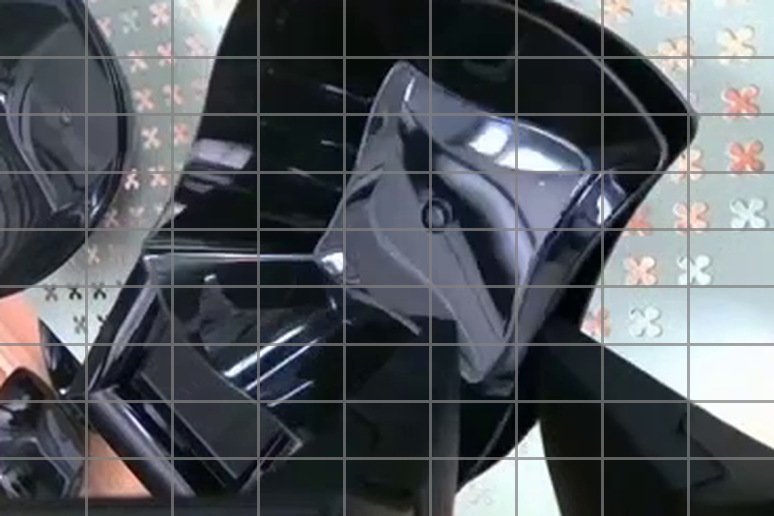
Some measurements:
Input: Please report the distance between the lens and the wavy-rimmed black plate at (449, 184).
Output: about 112 mm
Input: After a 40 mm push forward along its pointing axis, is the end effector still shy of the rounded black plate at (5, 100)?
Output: yes
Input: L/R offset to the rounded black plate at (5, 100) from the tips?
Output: 128 mm left
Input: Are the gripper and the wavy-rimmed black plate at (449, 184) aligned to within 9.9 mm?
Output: no
